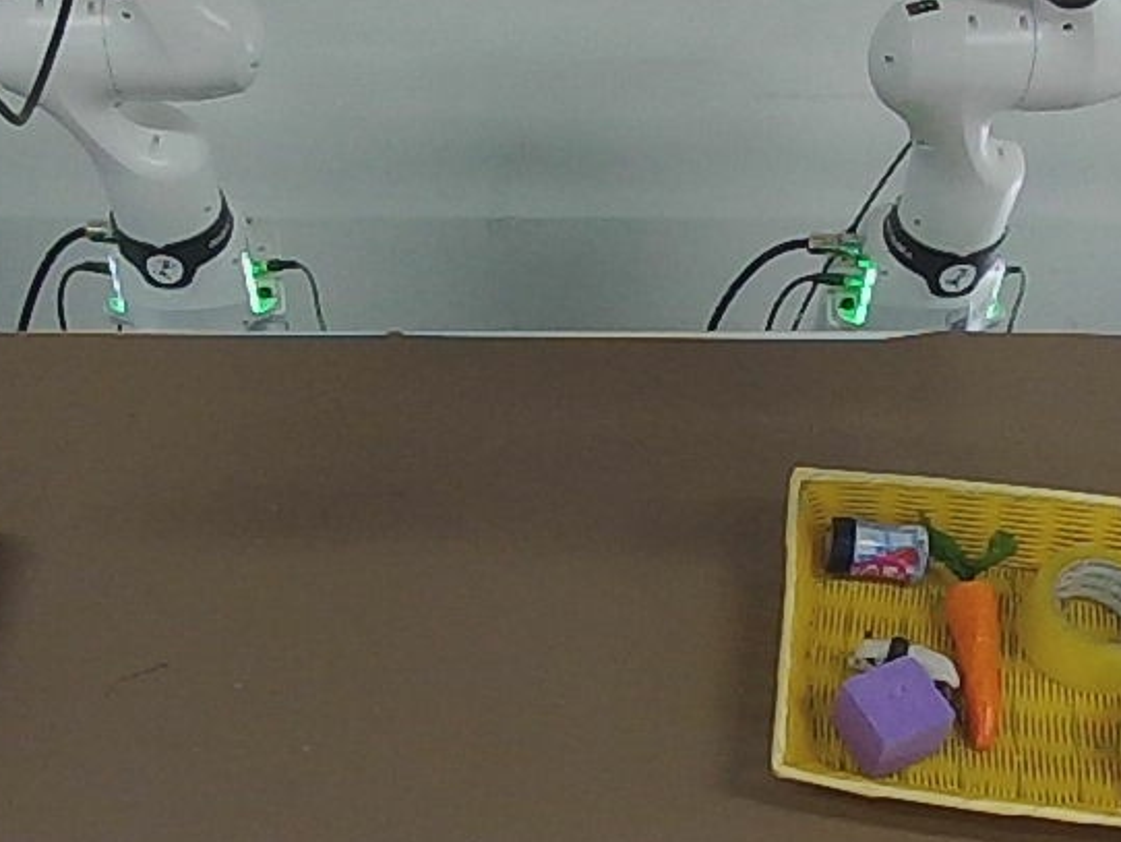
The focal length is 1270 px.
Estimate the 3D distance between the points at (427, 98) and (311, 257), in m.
0.328
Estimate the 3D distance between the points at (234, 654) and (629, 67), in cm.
107.3
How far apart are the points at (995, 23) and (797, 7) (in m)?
0.602
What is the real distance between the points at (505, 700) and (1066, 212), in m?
1.392
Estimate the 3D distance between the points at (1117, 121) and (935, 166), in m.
0.750
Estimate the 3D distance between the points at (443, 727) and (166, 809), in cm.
21.6
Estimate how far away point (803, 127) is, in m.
1.800
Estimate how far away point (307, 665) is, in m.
1.021
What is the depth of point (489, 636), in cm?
104.2
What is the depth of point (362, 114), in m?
1.767
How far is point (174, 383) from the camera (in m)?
1.209
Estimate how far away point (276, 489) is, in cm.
113.4
